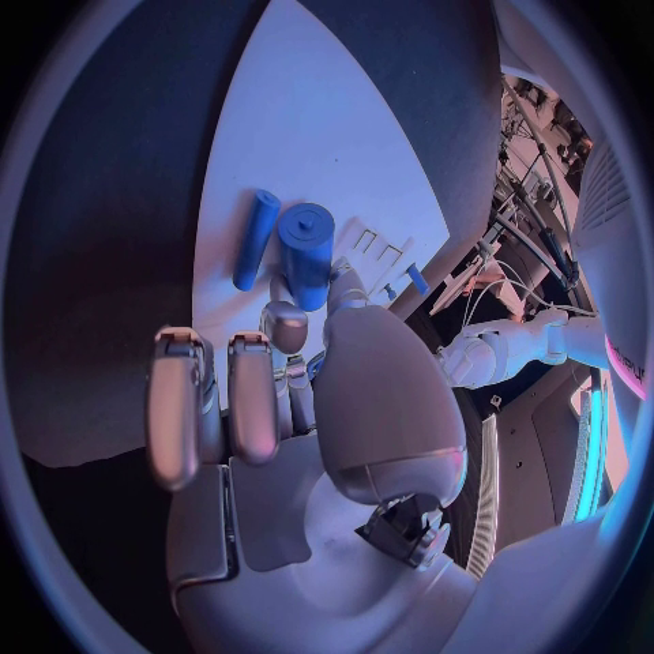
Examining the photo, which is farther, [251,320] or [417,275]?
[417,275]

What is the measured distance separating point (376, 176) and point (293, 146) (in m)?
0.072

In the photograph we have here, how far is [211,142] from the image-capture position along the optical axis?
57mm

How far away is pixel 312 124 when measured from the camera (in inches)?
2.82

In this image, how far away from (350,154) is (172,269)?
123 millimetres

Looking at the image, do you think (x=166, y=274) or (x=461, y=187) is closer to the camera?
(x=166, y=274)

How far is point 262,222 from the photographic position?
0.278 feet

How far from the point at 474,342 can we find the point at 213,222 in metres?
0.459

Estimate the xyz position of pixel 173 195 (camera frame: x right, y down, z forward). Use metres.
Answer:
(-0.071, -0.050, 0.062)

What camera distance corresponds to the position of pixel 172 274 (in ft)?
0.290

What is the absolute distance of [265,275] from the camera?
5.26 inches

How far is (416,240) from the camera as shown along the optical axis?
232 millimetres

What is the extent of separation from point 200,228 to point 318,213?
6.7cm

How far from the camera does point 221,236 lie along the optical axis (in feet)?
0.297

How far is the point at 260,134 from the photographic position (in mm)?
64

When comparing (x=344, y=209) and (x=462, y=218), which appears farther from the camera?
(x=462, y=218)

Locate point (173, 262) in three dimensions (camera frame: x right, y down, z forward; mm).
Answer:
(-87, -30, 84)
